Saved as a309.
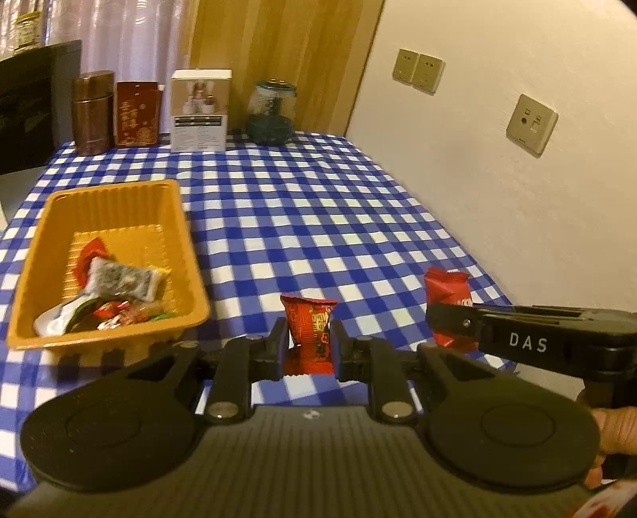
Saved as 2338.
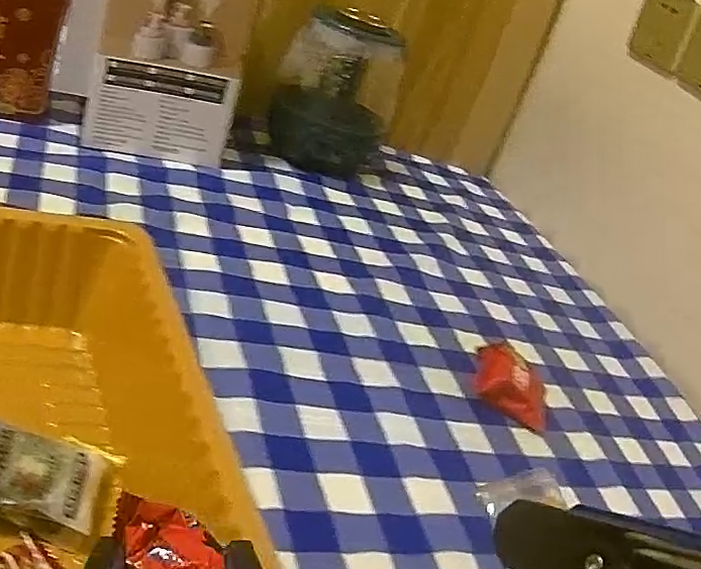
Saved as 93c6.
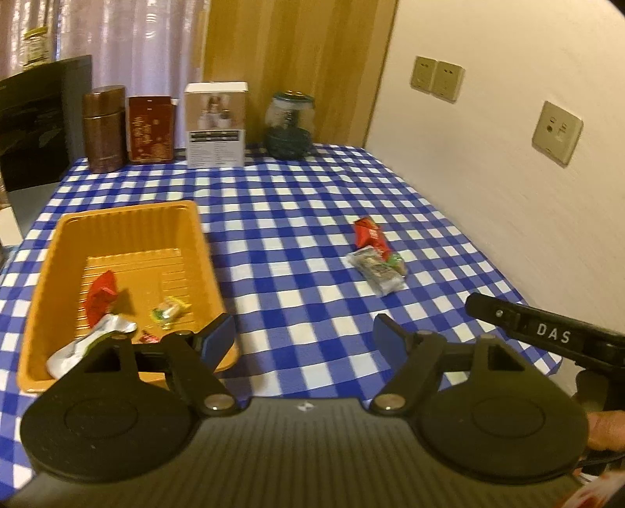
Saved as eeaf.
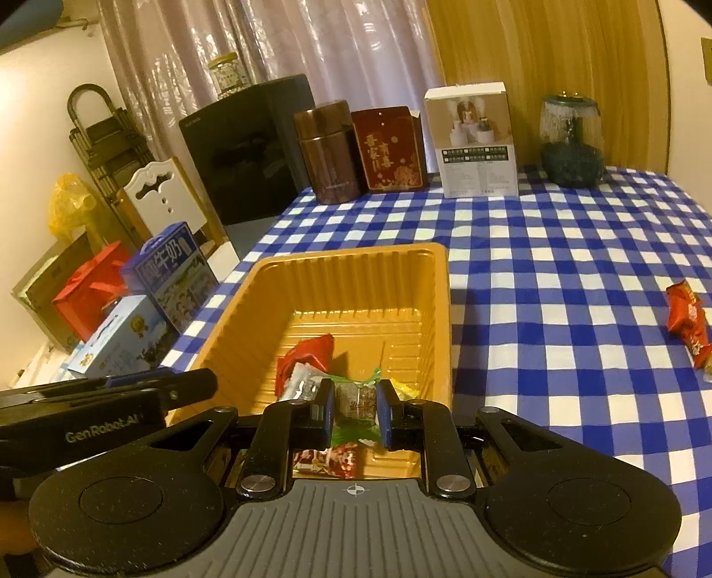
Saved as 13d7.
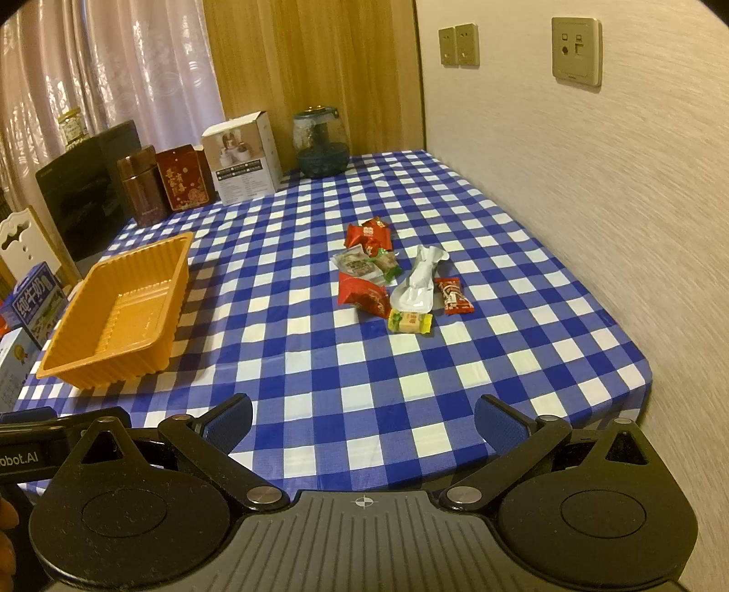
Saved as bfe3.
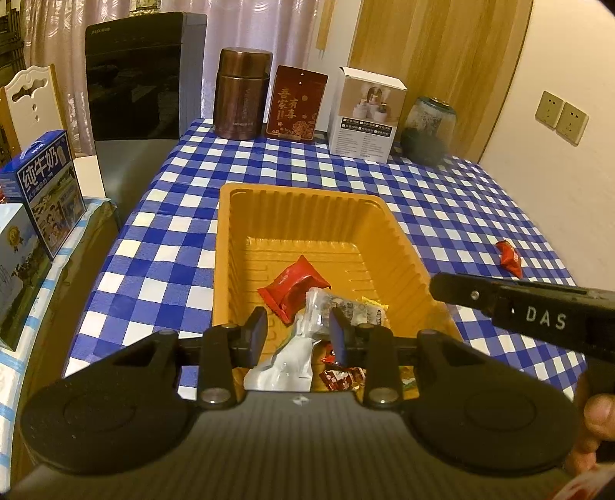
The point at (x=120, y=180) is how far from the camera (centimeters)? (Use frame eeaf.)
Roughly 159.4 cm.
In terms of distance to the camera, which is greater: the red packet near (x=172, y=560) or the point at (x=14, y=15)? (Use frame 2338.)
The point at (x=14, y=15).
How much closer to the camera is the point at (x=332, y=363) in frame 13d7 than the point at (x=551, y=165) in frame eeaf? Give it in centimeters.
13.8 cm.
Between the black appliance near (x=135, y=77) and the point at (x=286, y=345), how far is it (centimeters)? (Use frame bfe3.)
Roughly 78.6 cm.
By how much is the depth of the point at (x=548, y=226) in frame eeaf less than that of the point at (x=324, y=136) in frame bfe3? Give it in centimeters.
27.0 cm.
